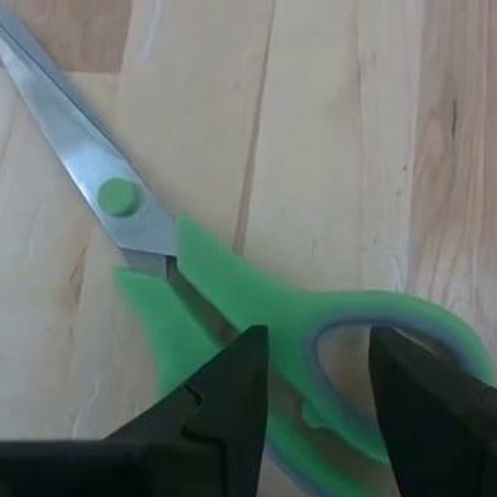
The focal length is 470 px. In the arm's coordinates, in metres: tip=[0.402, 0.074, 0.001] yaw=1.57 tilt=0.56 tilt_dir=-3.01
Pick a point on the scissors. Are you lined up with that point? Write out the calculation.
Scissors: pixel (244, 313)
Where the gripper would land: (319, 344)
Offset right in the picture ≈ -0.018 m
Offset up in the picture ≈ 0.007 m
Picture right, in the arm's axes = (cos(yaw), sin(yaw)) = (cos(1.57), sin(1.57)) = (0.001, 1.000)
Picture up, in the arm's axes = (-sin(yaw), cos(yaw)) = (-1.000, 0.001)
Move = offset right × picture right + offset up × picture up = -0.018 × (0.001, 1.000) + 0.007 × (-1.000, 0.001) = (-0.007, -0.018) m
Goal = tip + move = (0.402, 0.074) + (-0.007, -0.018) = (0.395, 0.056) m
Distance to move = √((-0.007)² + (-0.018)²) = 0.019 m
Lined up (within 0.02 m)? 0.019 < 0.02, so yes
